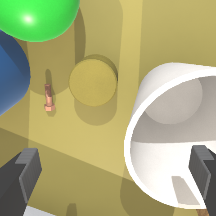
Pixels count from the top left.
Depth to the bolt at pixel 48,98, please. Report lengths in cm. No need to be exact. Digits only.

17

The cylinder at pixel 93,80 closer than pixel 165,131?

yes

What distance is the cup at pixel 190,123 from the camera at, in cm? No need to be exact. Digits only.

17

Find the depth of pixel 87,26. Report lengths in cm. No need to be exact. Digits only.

16

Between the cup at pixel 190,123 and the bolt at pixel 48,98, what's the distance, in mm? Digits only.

117

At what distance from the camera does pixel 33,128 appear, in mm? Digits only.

193

